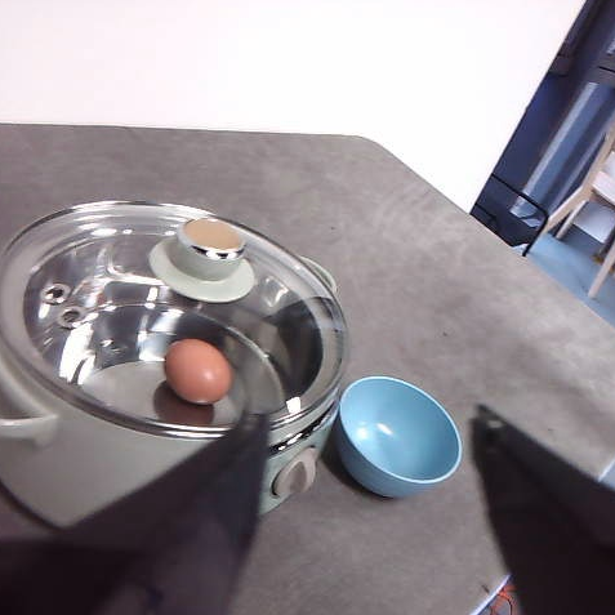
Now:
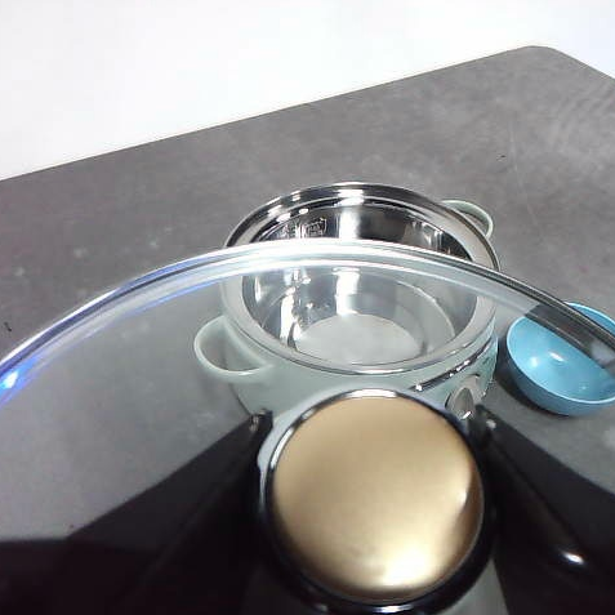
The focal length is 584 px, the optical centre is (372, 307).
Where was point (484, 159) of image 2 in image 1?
[313, 226]
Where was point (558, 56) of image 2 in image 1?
[383, 151]
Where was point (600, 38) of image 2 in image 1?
[416, 147]
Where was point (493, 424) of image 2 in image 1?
on the gripper
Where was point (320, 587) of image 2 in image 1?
moved
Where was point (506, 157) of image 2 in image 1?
[335, 230]
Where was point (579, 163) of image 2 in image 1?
[400, 249]
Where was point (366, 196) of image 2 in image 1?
hidden
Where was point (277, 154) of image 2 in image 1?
[83, 170]
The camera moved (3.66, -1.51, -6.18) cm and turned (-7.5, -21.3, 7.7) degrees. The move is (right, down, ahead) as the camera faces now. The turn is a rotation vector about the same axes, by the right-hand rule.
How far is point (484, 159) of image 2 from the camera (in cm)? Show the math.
In image 1: (313, 226)
Lens distortion: small
Corrected for the turn = (313, 226) rotated by (7.5, 21.3, -7.7) degrees = (519, 136)
Shift in x = 519 - 484 = 35 px
Pixels from centre = 519 - 372 = 147 px
Depth = (focal length · move right - pixels from centre · move ahead) / shift = (584 · 3.66 - 147 · (-6.18)) / 35 = (2137.44 - (-908.46)) / 35 = 3045.9 / 35 = 87.0 cm
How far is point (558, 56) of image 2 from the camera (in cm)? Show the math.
In image 1: (383, 151)
Lens distortion: small
Corrected for the turn = (383, 151) rotated by (7.5, 21.3, -7.7) degrees = (588, 34)
Shift in x = 588 - 558 = 30 px
Pixels from centre = 588 - 372 = 216 px
Depth = (focal length · move right - pixels from centre · move ahead) / shift = (584 · 3.66 - 216 · (-6.18)) / 30 = (2137.44 - (-1334.88)) / 30 = 3472.32 / 30 = 115.7 cm
